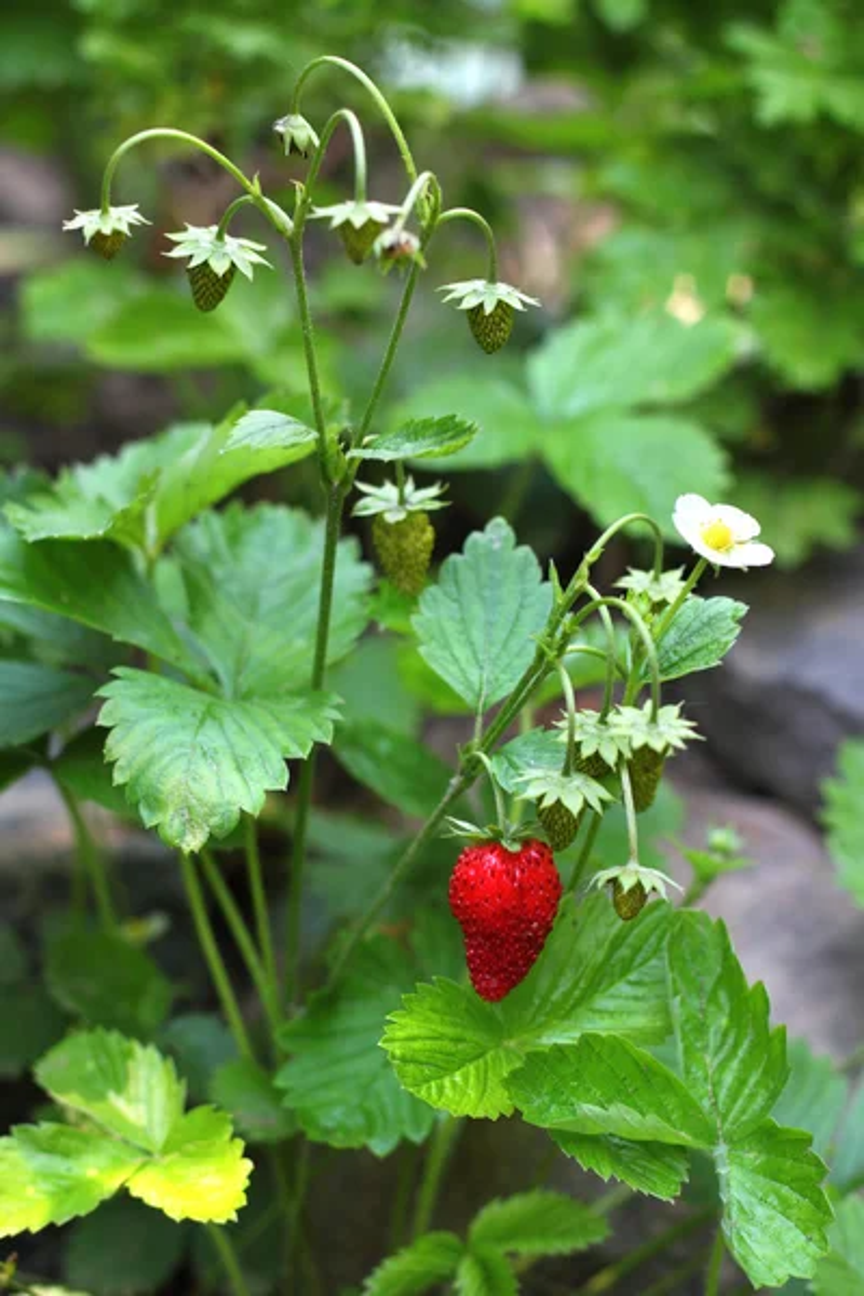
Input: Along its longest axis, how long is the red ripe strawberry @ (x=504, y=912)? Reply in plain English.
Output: Physically, the red ripe strawberry @ (x=504, y=912) is about 0.7 in in length.
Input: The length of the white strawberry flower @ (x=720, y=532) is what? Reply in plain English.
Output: End to end, the white strawberry flower @ (x=720, y=532) spans about 0.5 in.
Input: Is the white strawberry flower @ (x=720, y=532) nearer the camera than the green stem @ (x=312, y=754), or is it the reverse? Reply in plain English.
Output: Of the white strawberry flower @ (x=720, y=532) and the green stem @ (x=312, y=754), the shallower in depth is the white strawberry flower.
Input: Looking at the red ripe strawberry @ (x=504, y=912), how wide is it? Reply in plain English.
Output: The physical width of the red ripe strawberry @ (x=504, y=912) comes out to 0.5 in.
